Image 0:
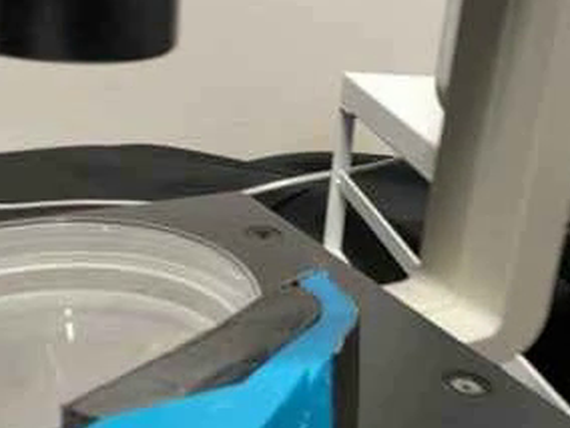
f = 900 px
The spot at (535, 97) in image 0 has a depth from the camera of 24.4 cm.
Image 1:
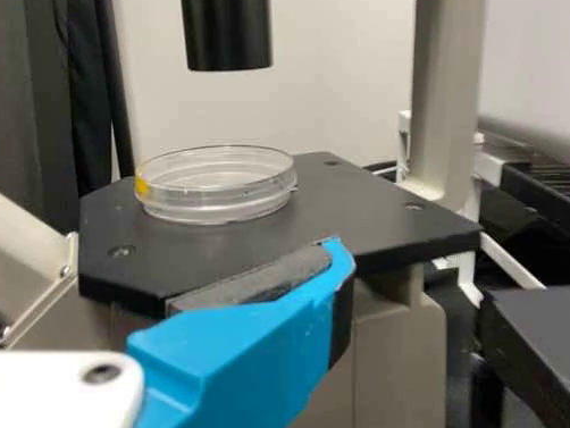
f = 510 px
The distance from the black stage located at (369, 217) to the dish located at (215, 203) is 8.0 cm.
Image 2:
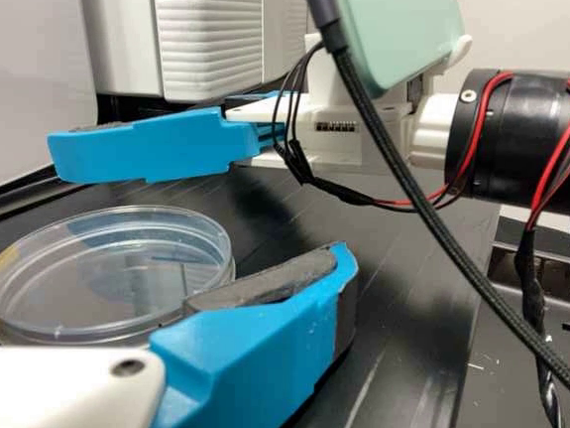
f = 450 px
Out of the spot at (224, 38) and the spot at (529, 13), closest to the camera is the spot at (224, 38).
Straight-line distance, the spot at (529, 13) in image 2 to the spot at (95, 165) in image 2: 57.3 cm.
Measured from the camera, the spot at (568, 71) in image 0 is 24.2 cm away.
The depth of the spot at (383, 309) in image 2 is 17.4 cm.
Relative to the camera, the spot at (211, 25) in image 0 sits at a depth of 83.8 cm.
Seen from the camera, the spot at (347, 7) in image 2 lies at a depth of 11.8 cm.
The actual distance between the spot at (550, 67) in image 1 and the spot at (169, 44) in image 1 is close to 64.9 cm.
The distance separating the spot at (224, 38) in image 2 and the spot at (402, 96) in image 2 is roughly 22.0 cm.
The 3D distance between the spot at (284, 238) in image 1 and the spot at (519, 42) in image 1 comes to 27.6 cm.
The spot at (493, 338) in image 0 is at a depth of 26.9 cm.
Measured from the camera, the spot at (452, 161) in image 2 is 17.3 cm away.
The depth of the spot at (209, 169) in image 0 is 82.7 cm.
